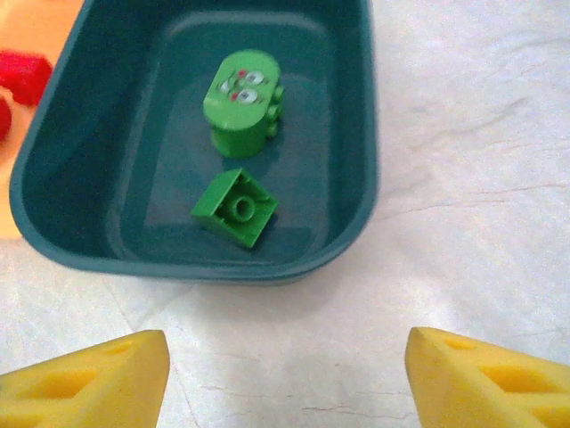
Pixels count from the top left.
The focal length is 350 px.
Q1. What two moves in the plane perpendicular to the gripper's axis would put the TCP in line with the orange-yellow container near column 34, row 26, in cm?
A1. Left by 21.2 cm, then up by 8.6 cm

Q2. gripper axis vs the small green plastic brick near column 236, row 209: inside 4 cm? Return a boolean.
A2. True

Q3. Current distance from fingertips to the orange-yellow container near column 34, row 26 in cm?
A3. Approx. 35.1 cm

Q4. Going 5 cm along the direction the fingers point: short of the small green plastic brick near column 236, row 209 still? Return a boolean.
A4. True

